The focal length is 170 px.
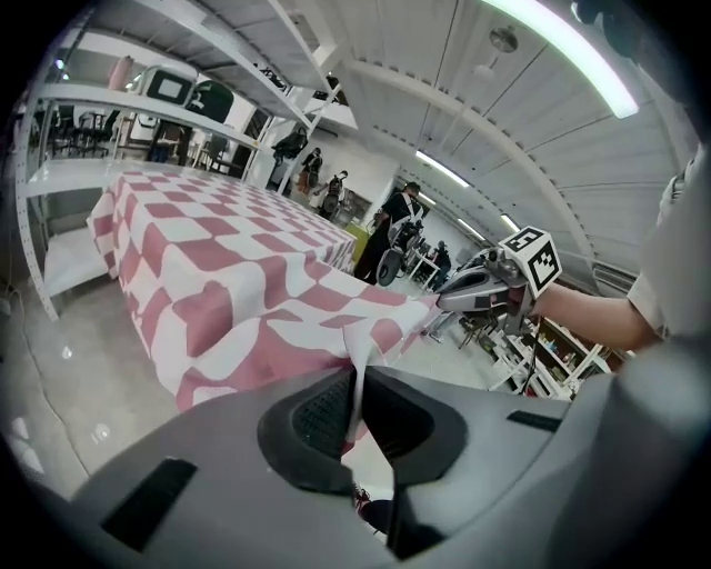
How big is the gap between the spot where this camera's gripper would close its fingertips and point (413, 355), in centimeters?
182.2

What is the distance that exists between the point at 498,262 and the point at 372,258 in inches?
70.16

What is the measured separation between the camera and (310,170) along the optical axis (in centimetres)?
391.2

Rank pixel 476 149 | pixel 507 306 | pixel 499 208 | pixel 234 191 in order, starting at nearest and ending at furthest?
1. pixel 507 306
2. pixel 234 191
3. pixel 476 149
4. pixel 499 208

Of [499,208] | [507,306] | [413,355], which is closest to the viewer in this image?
[507,306]

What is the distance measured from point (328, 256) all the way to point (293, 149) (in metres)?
1.469

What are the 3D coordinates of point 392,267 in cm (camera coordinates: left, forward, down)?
(-41.6, 185.5, -17.6)

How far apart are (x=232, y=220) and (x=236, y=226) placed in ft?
0.100

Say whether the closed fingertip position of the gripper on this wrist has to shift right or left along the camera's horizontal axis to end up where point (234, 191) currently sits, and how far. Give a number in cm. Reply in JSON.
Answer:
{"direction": "left", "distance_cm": 45.0}

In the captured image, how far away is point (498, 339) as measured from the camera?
3.399 m

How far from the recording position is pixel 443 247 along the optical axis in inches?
169.08

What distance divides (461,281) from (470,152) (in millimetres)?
3488

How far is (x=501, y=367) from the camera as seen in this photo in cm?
243.0

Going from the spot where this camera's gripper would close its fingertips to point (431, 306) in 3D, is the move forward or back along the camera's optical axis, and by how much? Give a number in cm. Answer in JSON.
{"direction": "forward", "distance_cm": 12.8}

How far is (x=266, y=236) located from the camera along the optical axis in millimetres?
323

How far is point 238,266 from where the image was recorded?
203mm

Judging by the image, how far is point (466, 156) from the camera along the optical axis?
2323 mm

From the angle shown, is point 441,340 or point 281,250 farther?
point 441,340

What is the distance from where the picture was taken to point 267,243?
298 millimetres

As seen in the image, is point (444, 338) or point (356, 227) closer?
point (356, 227)

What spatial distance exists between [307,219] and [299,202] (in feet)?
3.143

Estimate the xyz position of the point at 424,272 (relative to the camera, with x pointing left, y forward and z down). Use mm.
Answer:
(-2034, 4723, -298)

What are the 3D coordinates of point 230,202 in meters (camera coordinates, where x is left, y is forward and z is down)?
(0.349, 0.379, -0.224)

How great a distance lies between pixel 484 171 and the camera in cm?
235.8

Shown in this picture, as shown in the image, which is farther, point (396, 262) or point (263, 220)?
point (396, 262)

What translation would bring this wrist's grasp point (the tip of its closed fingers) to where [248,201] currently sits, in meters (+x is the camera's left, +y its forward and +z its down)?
(0.361, 0.357, -0.321)

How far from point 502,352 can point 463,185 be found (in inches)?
142.92
